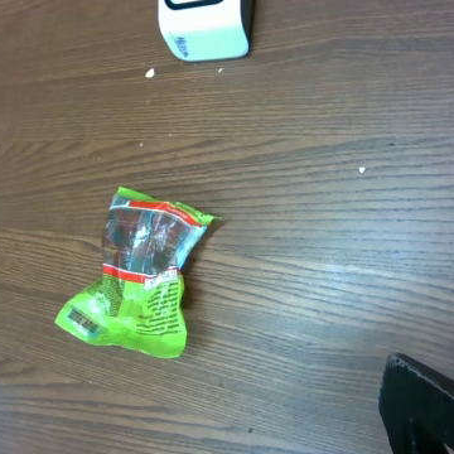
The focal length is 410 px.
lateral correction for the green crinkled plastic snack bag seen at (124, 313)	left
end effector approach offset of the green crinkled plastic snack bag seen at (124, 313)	10 inches
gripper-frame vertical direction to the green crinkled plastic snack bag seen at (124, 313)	down
